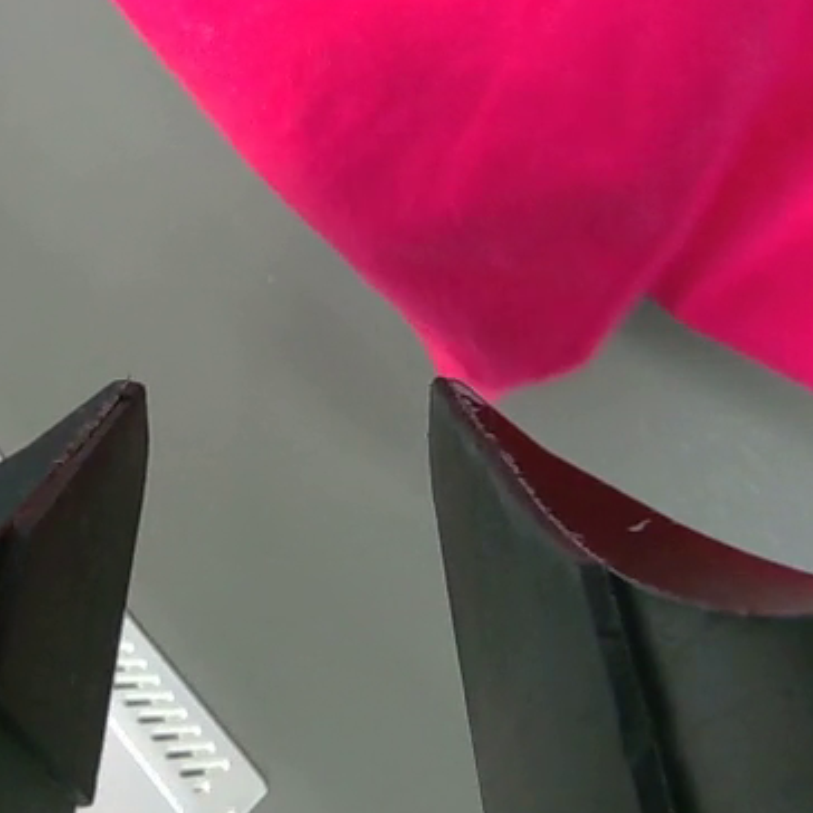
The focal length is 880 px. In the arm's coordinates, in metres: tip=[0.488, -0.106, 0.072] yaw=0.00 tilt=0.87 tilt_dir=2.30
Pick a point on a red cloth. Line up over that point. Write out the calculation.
Red cloth: pixel (385, 3)
Spot straight below the gripper: (425, 334)
Gap right in the image ≈ 0.006 m (measured in the arm's xy plane; from this camera angle, the point appears left of the landing spot)
Gap up in the image ≈ 0.066 m
Image right, in the arm's axes = (cos(yaw), sin(yaw)) = (cos(0.00), sin(0.00)) = (1.000, 0.000)
Image up, in the arm's axes = (-sin(yaw), cos(yaw)) = (0.000, 1.000)
Move = gap right × image right + gap up × image up = 0.006 × (1.000, 0.000) + 0.066 × (0.000, 1.000) = (0.006, 0.066) m
Target = tip + move = (0.488, -0.106) + (0.006, 0.066) = (0.494, -0.040) m
Length of the move = √(0.006² + 0.066²) = 0.066 m
Already lined up (within 0.02 m)? 0.066 ≥ 0.02, so no
